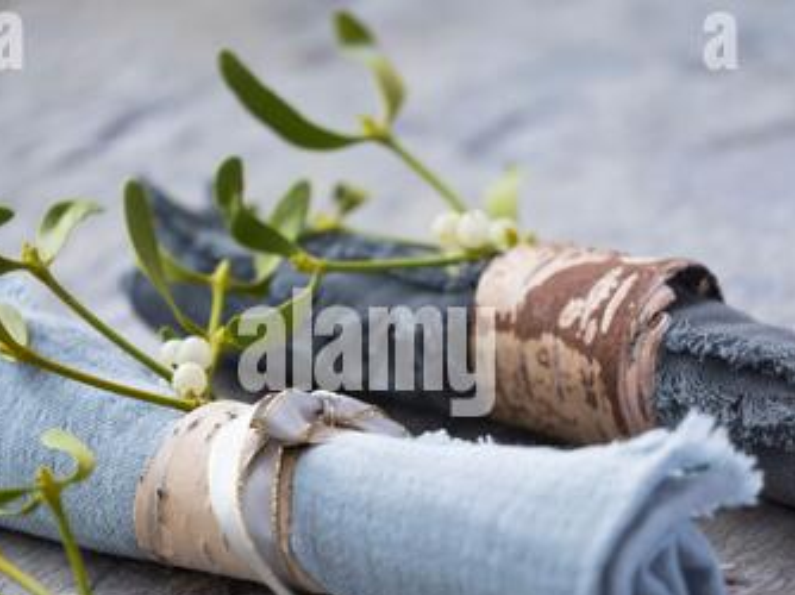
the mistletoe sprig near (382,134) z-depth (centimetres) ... 66.4
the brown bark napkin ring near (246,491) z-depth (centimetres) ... 53.6
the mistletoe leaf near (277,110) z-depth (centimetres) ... 63.0
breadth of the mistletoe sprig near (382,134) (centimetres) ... 5.1
